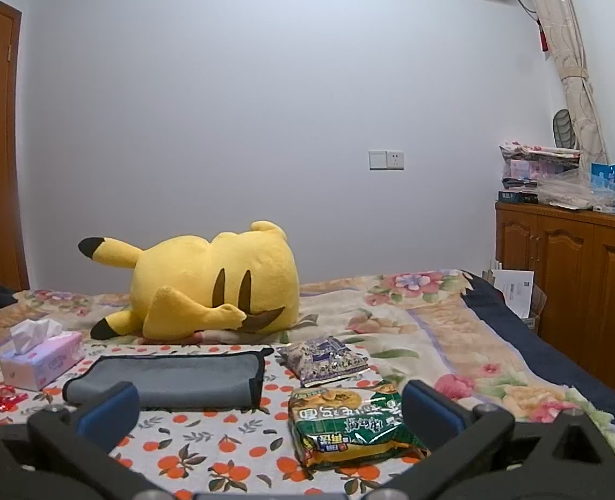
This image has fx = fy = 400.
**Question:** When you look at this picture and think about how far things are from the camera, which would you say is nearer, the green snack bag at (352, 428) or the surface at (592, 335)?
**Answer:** green snack bag at (352, 428)

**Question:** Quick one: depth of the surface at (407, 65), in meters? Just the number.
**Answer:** 1.85

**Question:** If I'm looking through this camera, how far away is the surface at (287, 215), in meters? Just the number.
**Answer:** 1.93

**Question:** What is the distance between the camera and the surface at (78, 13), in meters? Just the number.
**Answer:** 1.72

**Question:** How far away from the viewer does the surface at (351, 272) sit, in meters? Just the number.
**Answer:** 1.98

